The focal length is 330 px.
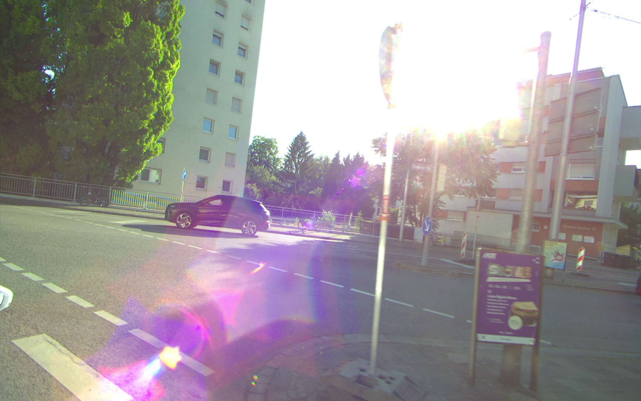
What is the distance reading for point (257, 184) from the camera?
74.1 metres

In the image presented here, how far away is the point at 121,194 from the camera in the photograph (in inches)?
881

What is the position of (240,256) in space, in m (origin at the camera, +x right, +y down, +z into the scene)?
(-2.12, 1.17, 8.54)

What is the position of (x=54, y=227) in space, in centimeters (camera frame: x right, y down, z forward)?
(-763, 49, 939)

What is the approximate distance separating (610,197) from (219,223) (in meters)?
36.0

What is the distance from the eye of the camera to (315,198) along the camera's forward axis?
71542mm

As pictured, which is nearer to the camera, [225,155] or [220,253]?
[220,253]

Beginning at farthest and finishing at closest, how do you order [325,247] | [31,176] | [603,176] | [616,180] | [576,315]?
[616,180] > [603,176] > [31,176] > [325,247] > [576,315]

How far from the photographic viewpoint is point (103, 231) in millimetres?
9923

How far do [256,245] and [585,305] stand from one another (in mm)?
9260

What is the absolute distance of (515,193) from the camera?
3478 cm

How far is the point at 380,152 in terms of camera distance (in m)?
25.7

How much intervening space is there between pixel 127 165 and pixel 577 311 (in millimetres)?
23421

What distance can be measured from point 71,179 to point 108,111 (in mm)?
5093

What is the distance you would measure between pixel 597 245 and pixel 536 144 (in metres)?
34.9

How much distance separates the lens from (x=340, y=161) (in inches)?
3083

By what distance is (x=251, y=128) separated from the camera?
35521 millimetres

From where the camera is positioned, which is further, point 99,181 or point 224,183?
point 224,183

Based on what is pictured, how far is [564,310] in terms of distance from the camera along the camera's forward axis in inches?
290

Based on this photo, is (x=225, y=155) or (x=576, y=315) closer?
(x=576, y=315)

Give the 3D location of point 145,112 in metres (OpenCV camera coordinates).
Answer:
(-10.66, -5.60, 19.86)

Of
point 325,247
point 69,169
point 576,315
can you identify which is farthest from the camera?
point 69,169

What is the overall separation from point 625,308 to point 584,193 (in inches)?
1145
